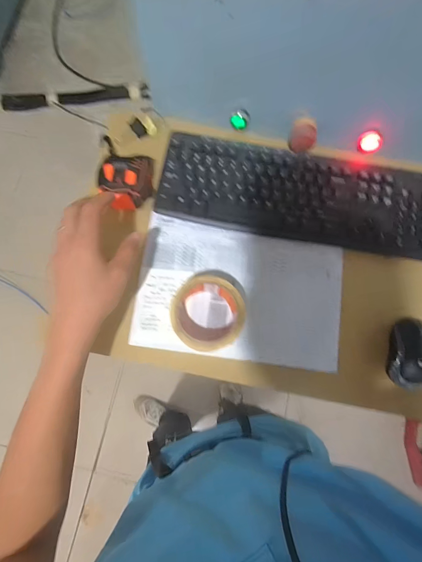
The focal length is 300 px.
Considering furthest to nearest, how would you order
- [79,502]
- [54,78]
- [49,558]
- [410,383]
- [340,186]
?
[54,78], [79,502], [340,186], [410,383], [49,558]

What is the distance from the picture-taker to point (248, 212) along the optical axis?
45.8 cm

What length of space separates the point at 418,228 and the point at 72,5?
2.653m

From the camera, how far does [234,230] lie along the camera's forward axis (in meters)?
0.461

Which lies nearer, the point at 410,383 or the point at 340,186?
the point at 410,383

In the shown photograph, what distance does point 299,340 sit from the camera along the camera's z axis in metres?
0.437

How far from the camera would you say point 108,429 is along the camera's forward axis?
1.392 metres

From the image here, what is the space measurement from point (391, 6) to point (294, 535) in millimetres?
494

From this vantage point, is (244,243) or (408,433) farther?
(408,433)

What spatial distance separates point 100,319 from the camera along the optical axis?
1.079ft

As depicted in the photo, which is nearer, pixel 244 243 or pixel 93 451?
pixel 244 243

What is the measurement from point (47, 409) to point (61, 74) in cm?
229.8

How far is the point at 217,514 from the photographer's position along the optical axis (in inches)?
10.60

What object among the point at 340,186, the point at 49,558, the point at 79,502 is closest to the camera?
the point at 49,558

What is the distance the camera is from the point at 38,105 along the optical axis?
1813 mm

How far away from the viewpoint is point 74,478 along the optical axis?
1295mm

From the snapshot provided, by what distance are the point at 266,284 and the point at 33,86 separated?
2.160m

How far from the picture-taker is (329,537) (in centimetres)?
21.5

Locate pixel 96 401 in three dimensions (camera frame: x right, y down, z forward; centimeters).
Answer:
(-56.9, 59.7, 141.6)

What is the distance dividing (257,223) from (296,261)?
0.080m

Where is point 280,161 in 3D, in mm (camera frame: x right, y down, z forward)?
(105, -179, 477)

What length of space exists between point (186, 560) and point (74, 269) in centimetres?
28.5

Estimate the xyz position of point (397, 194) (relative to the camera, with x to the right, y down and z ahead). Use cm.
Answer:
(27.9, -12.8, 47.5)
